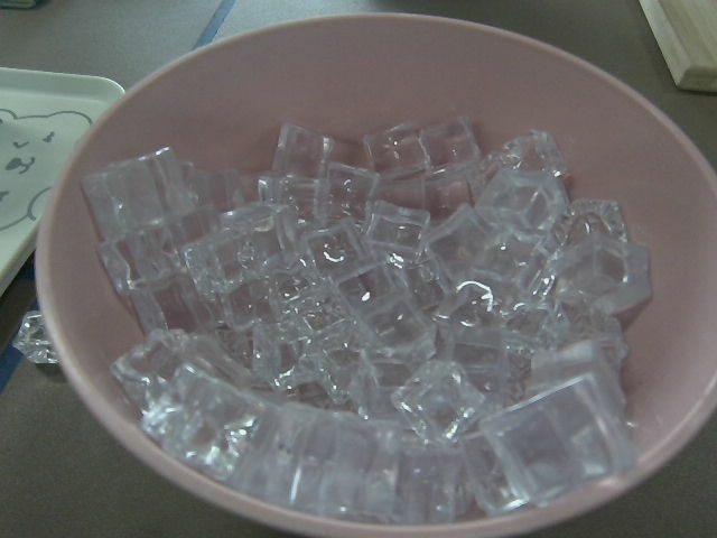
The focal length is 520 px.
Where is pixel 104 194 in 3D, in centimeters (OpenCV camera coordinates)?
(-8.2, -2.5, 16.7)

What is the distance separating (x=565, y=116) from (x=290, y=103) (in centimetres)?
11.5

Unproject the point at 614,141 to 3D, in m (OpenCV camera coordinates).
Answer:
(0.096, -0.049, 0.195)

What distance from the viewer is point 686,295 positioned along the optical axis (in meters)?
0.16

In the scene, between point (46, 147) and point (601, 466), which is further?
point (46, 147)

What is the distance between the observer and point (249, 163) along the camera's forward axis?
23.1 cm

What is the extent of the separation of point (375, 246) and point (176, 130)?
0.294 feet

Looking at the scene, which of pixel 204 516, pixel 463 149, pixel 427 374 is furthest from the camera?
pixel 463 149

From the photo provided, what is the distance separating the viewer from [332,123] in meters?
0.24

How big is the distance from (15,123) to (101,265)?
229 millimetres

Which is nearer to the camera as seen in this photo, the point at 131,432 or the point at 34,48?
the point at 131,432

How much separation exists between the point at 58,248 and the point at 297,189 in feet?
0.32

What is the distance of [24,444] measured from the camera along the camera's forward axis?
0.669ft

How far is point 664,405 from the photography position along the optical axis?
0.436ft

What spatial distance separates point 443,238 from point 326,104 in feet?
0.27

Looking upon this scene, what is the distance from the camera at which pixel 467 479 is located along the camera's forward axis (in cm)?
12.2

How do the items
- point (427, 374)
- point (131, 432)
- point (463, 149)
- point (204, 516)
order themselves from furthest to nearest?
point (463, 149) > point (204, 516) > point (427, 374) > point (131, 432)

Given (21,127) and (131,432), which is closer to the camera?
(131,432)

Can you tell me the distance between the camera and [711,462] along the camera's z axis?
20.3 centimetres

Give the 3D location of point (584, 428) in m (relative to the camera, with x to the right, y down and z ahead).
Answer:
(0.053, 0.037, 0.122)

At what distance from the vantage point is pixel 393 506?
0.379 feet

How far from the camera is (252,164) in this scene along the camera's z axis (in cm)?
23.3

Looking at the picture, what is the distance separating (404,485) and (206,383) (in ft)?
0.17
